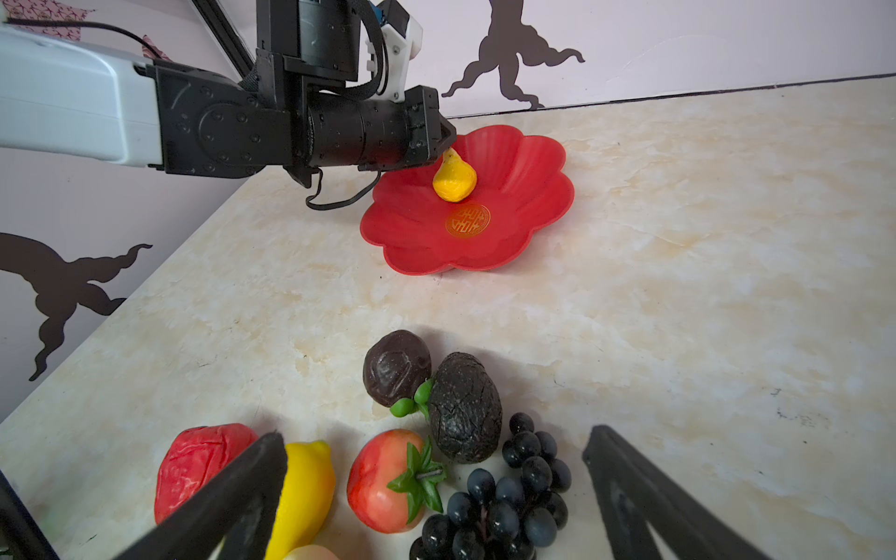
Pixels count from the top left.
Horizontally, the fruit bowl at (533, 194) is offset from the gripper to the right.
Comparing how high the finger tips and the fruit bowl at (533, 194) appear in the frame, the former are lower.
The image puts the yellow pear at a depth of 40.6 cm.
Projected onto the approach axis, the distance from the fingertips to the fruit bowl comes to 32.3 cm.
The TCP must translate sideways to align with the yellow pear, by 1.9 cm right.
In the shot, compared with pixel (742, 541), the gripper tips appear higher.
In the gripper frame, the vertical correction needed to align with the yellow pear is 0.4 cm up.
